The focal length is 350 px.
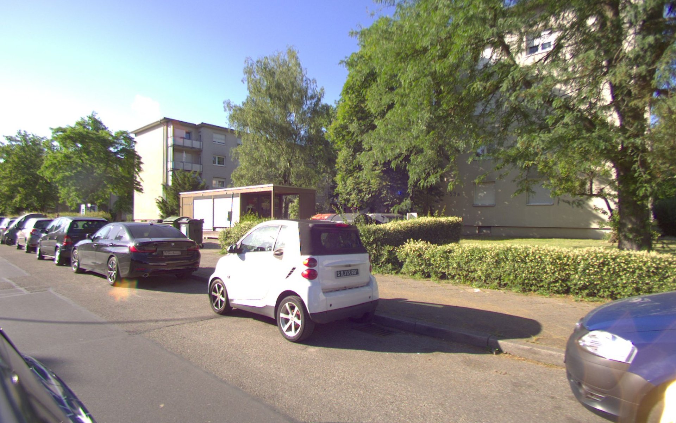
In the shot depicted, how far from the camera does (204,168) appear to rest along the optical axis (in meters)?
41.7

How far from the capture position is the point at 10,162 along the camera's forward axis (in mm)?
60605

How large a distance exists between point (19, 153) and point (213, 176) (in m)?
42.2

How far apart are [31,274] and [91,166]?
103 feet

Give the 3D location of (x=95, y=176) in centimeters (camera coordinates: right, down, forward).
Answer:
(-2613, -365, 3871)

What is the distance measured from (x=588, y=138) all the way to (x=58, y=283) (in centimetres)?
1249

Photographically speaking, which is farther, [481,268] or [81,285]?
[81,285]

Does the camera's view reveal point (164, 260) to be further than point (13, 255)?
No

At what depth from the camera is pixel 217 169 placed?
43.1 metres

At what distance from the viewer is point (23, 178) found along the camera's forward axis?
214ft

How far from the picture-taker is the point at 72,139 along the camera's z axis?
3293cm

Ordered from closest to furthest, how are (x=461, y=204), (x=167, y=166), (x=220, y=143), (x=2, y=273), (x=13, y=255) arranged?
1. (x=2, y=273)
2. (x=13, y=255)
3. (x=461, y=204)
4. (x=167, y=166)
5. (x=220, y=143)

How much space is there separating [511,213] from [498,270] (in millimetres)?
15058

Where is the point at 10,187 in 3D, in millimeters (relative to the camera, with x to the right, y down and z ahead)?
(-54346, -3778, 59126)

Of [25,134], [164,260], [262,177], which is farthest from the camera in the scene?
[25,134]

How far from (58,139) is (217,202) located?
21696 mm

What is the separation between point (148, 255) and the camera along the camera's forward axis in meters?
7.80

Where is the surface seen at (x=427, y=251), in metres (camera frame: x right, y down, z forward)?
(2.21, 0.94, 8.20)

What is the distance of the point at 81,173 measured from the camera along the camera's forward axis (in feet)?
111

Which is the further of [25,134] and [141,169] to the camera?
[25,134]

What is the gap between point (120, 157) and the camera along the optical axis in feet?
117

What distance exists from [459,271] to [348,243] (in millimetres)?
3954

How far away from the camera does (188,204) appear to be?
1023 inches
